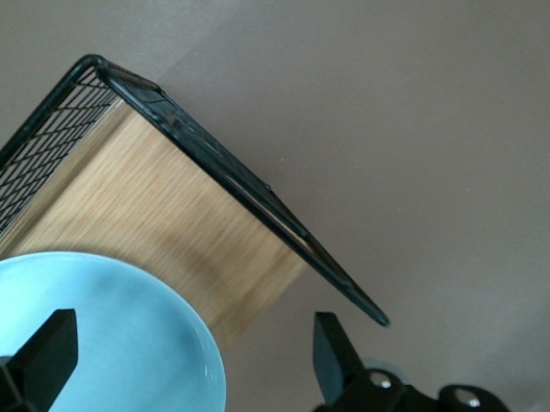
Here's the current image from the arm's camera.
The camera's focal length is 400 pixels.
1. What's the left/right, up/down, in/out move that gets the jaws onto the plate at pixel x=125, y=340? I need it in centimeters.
Left 4.9 cm; down 4.7 cm; forward 7.0 cm.
